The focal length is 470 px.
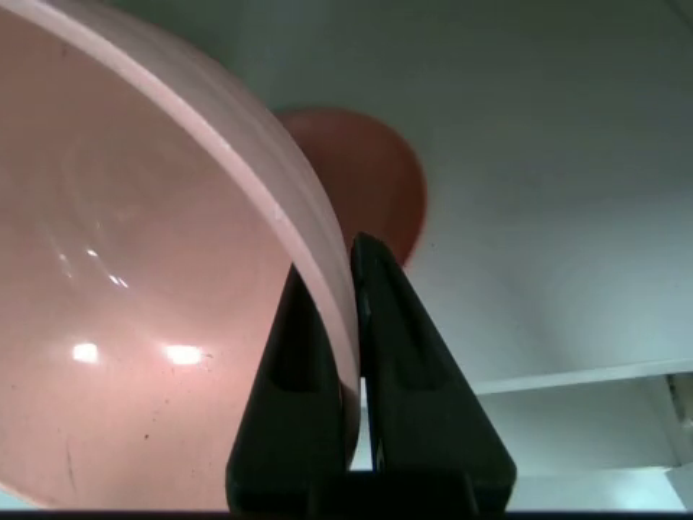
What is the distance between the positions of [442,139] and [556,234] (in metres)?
0.087

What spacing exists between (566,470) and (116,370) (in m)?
0.419

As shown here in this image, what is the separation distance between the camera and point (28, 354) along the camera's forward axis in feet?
0.462

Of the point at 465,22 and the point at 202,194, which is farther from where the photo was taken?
the point at 465,22

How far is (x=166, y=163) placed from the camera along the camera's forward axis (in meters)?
0.129

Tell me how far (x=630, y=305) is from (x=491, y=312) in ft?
0.183

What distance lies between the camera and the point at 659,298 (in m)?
0.208

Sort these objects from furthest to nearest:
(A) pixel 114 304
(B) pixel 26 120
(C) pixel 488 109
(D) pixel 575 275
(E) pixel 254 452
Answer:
(C) pixel 488 109 → (D) pixel 575 275 → (A) pixel 114 304 → (B) pixel 26 120 → (E) pixel 254 452

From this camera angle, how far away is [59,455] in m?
0.138

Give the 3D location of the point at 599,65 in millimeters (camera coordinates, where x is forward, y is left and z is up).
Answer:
(279, -143, 111)

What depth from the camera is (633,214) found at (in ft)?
0.750

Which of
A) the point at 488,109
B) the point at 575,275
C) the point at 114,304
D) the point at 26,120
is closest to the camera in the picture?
the point at 26,120

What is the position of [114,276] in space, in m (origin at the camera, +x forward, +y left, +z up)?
(0.148, 0.076, -0.006)

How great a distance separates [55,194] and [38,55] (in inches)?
1.66

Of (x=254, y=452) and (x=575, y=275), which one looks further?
(x=575, y=275)

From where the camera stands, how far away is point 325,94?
0.327m

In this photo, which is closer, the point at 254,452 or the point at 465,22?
the point at 254,452

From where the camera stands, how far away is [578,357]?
0.672 ft

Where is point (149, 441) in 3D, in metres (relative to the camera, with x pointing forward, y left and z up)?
(0.144, 0.062, -0.057)

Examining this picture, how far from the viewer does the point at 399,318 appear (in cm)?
9.0

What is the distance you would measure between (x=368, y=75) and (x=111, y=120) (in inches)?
9.26

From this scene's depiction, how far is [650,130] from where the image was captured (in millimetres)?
248

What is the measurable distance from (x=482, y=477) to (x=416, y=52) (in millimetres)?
311
